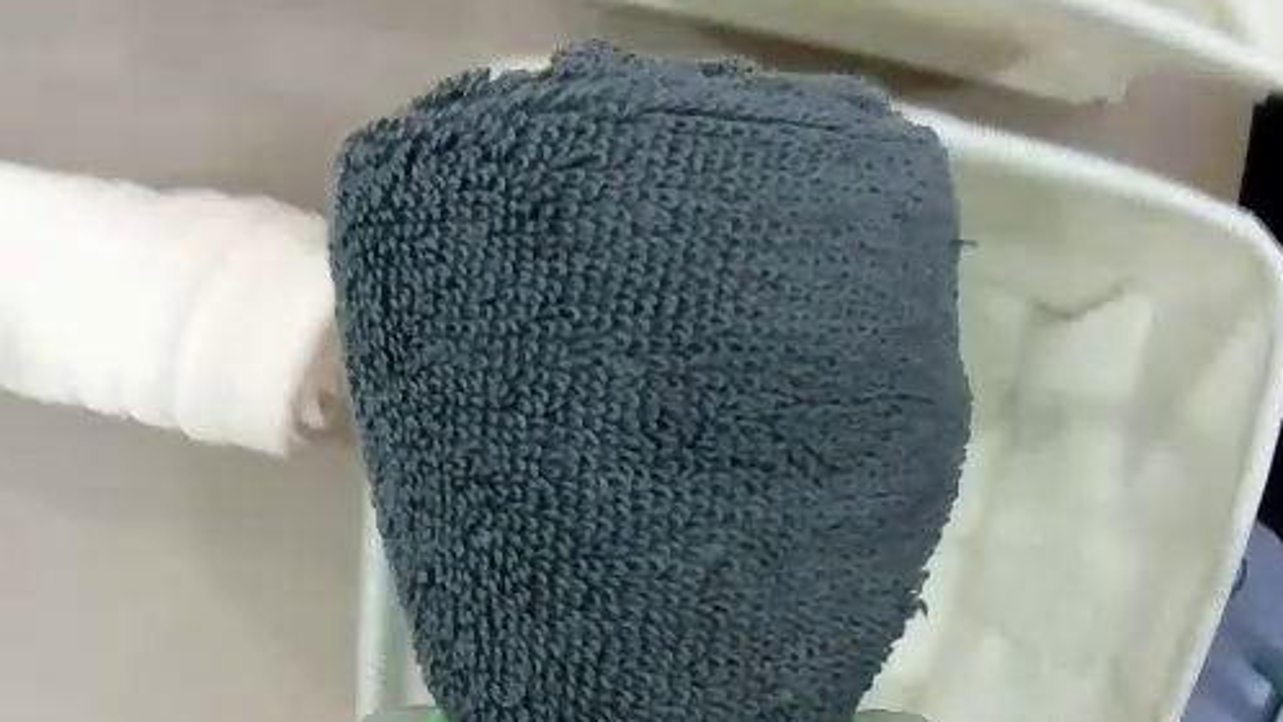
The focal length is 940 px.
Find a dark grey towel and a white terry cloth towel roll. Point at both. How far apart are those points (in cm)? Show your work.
Dark grey towel: pixel (650, 290), depth ≈ 8.2 cm
White terry cloth towel roll: pixel (176, 308), depth ≈ 23.6 cm
Offset across the image ≈ 13.5 cm
Depth offset = 23.6 - 8.2 = 15.4 cm
Straight-line distance = sqrt(offset across the image^2 + depth offset^2) = sqrt(13.5^2 + 15.4^2) = 20.5 cm
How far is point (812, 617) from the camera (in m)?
0.093
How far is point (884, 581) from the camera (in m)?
0.097
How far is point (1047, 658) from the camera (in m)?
0.290
